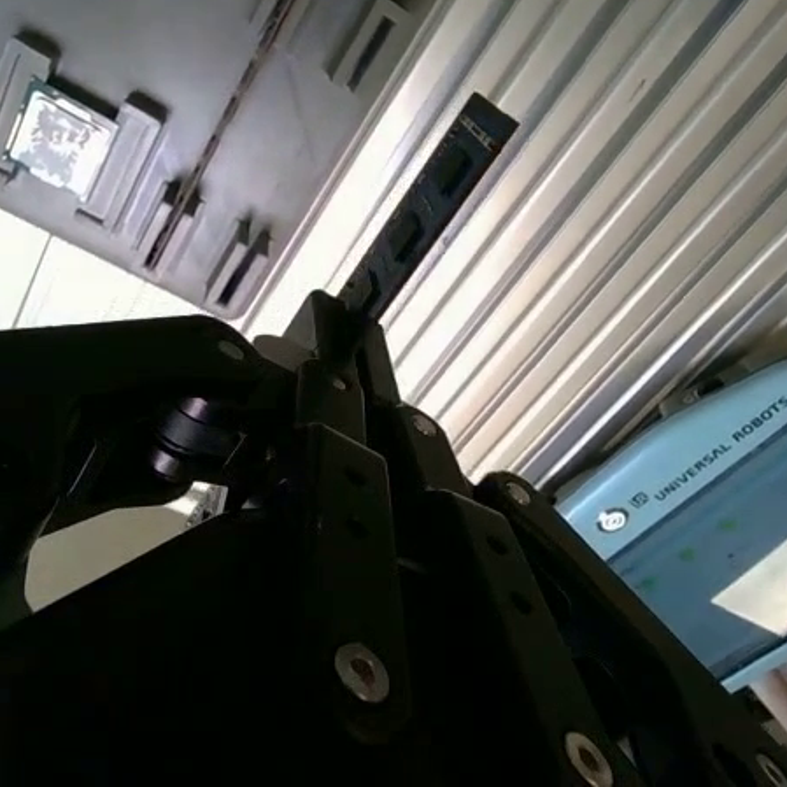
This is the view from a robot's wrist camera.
Figure out the length of the ram at (426, 200). Give it in cm. Round it. Format: JSON

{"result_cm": 5}

What depth does the camera see the ram at (426, 200) at, in cm? Round it. Format: JSON

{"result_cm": 13}

